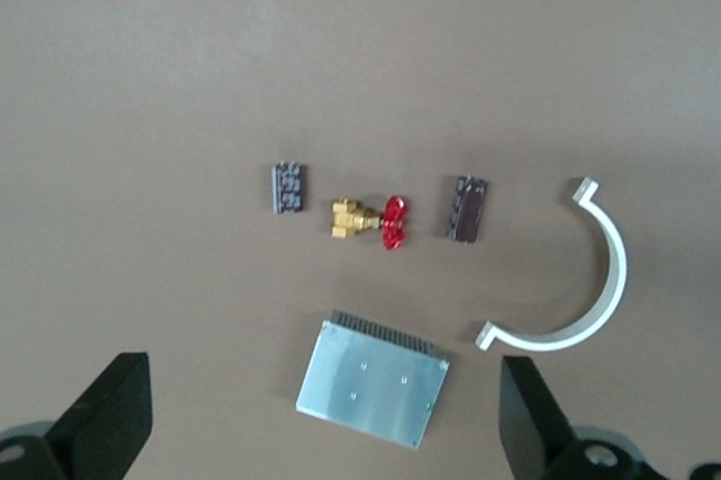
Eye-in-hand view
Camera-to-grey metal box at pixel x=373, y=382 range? about 0.584 m
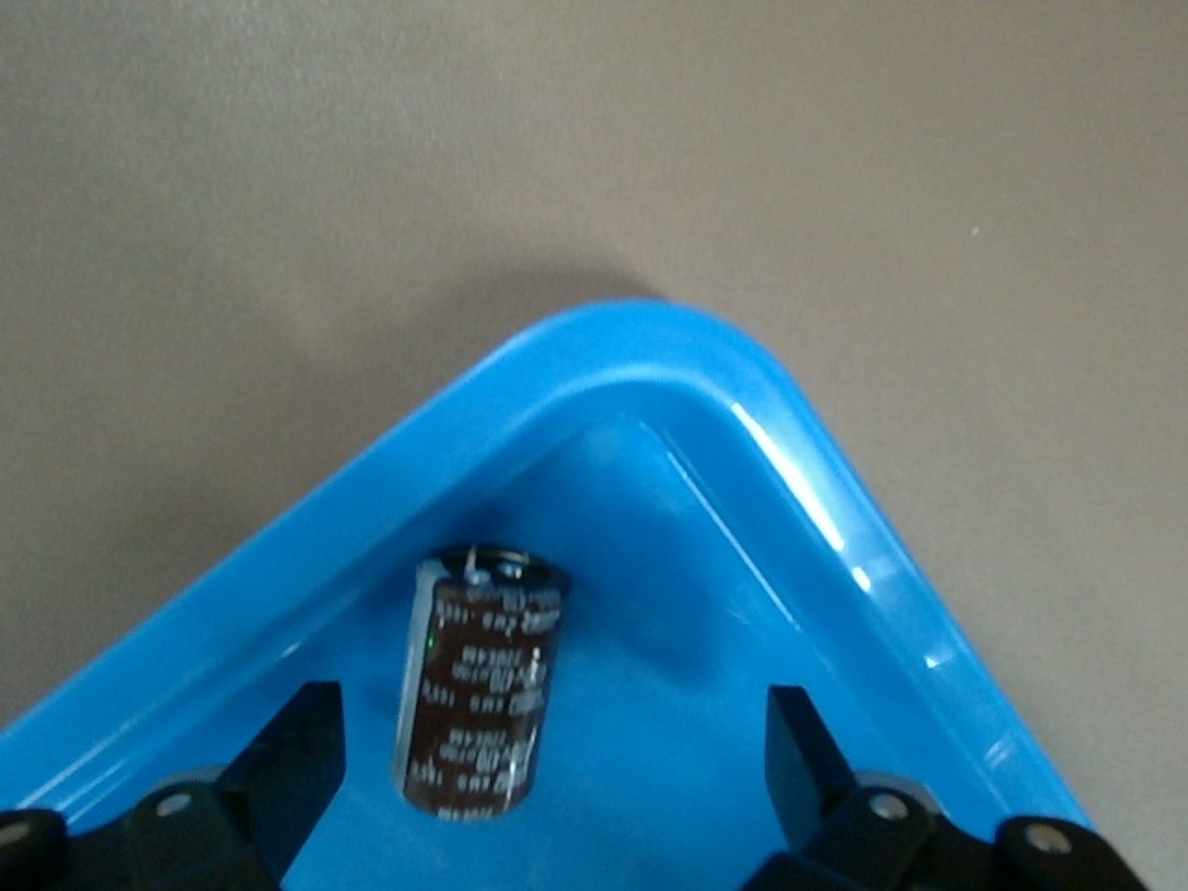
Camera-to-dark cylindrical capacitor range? about 0.127 m
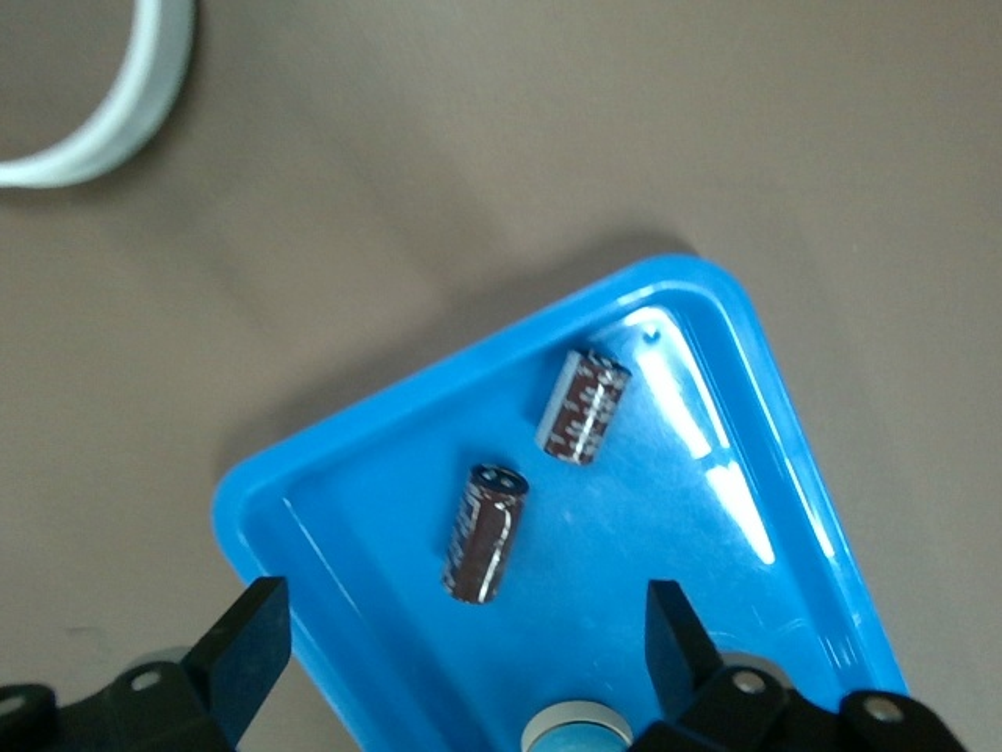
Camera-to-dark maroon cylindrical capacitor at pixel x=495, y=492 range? about 0.270 m
